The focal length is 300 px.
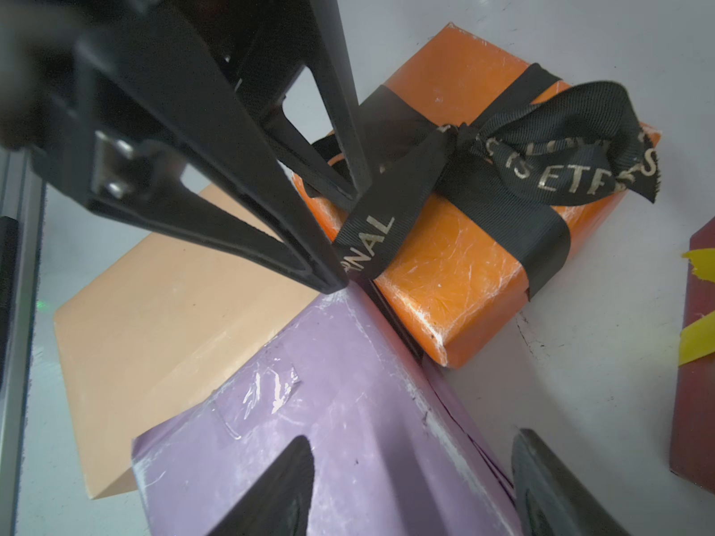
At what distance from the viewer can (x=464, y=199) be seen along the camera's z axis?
5.85 inches

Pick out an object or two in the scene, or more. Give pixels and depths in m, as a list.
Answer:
- orange box [453,260]: 0.141 m
- knot [462,135]: 0.150 m

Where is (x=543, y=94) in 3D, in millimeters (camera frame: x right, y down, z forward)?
(98, -86, 152)

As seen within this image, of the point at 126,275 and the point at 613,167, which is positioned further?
the point at 126,275

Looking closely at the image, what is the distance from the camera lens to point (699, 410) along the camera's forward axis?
0.425 feet

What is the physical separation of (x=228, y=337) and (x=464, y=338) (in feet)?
0.42

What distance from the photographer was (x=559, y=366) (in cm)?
17.3

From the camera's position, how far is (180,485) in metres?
0.14

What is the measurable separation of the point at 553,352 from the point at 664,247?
98 mm

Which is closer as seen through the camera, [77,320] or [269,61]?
[269,61]

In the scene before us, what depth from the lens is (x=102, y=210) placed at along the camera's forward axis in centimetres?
9.9

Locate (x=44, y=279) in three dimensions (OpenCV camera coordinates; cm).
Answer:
(-32.4, 1.2, 34.5)

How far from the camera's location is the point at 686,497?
13.8cm

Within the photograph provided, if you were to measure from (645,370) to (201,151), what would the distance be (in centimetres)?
23.6

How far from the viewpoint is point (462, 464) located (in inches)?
4.38

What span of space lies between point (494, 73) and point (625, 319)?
159mm

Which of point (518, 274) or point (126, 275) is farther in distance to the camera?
point (126, 275)

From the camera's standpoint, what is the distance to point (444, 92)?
0.17m
